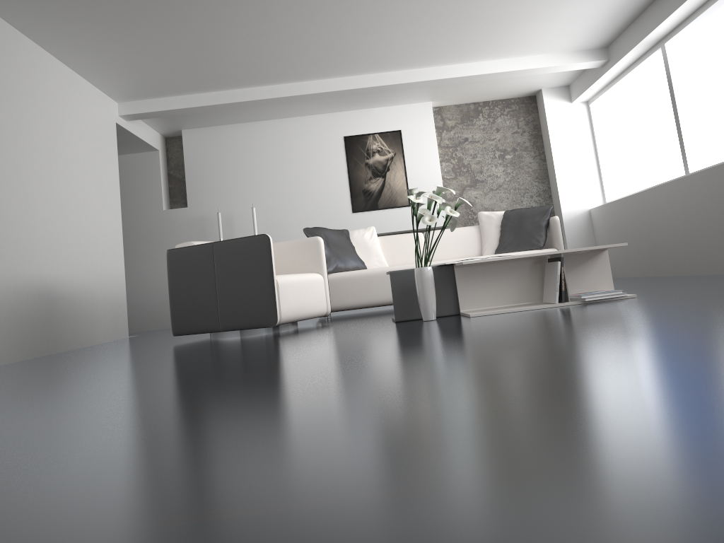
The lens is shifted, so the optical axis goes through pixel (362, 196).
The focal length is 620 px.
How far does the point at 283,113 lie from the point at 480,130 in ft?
8.61

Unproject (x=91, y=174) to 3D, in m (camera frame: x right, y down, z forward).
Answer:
(-2.55, -0.21, 5.88)

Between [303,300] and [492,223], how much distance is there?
2.40 metres

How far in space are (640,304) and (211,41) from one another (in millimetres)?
4059

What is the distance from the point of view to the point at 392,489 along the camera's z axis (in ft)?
2.44

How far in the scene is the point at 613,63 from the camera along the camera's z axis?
6.70 metres

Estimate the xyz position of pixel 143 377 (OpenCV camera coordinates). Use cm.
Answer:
(-82, 68, 235)

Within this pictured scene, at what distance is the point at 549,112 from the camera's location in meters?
8.05

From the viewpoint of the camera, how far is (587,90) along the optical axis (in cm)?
756

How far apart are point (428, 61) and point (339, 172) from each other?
2050 millimetres

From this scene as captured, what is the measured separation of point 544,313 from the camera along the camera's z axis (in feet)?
10.4

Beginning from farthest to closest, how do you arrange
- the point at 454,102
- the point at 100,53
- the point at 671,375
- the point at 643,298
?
the point at 454,102, the point at 100,53, the point at 643,298, the point at 671,375

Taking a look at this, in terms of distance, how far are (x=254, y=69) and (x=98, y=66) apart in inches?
56.6

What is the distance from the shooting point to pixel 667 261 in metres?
6.01

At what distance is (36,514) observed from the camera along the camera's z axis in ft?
2.66

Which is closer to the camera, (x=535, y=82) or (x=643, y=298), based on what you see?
(x=643, y=298)

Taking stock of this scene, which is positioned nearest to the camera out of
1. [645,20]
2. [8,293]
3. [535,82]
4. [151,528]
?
[151,528]

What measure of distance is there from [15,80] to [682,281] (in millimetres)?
5318

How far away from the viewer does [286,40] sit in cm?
562

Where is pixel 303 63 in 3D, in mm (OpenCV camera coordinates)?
(-583, -1334, 6219)

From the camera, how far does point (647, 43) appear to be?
6.10 metres

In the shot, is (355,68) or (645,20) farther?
(355,68)

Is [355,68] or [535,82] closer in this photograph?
[355,68]
